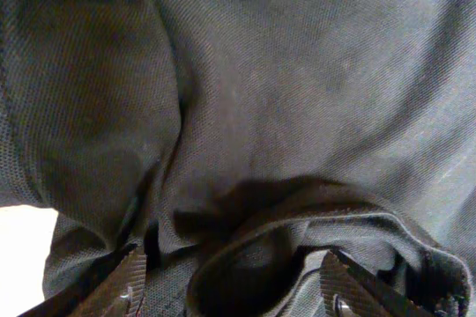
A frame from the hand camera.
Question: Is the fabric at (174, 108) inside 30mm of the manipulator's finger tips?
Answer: no

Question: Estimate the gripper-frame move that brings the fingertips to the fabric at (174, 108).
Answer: left: 20mm, up: 45mm and forward: 25mm

